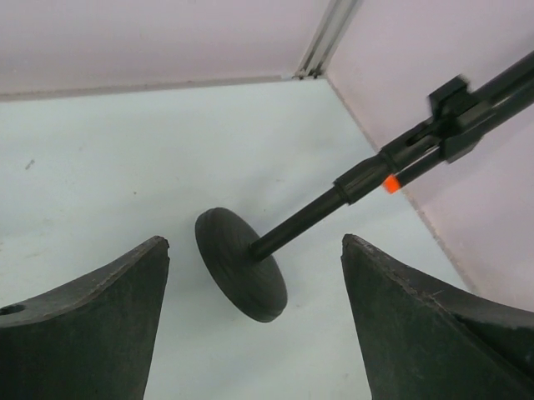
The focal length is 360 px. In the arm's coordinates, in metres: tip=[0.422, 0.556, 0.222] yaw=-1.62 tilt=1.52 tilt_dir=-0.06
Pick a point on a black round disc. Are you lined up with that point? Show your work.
Black round disc: pixel (249, 279)
Going straight down, the gripper lands at: (184, 354)
Gap right in the image ~ 0.036 m
Gap up in the image ~ 0.044 m
Image right, in the arm's axes = (cos(yaw), sin(yaw)) = (cos(-1.62), sin(-1.62)) = (-0.049, -0.999)
Image up, in the arm's axes = (-sin(yaw), cos(yaw)) = (0.999, -0.049)
Move = gap right * image right + gap up * image up = 0.036 * (-0.049, -0.999) + 0.044 * (0.999, -0.049) = (0.042, -0.038) m
Target = tip + move = (0.422, 0.556) + (0.042, -0.038) = (0.464, 0.518) m
Distance to move = sqrt(0.042**2 + (-0.038)**2) = 0.057 m
Lined up (within 0.02 m)? 0.057 >= 0.02, so no
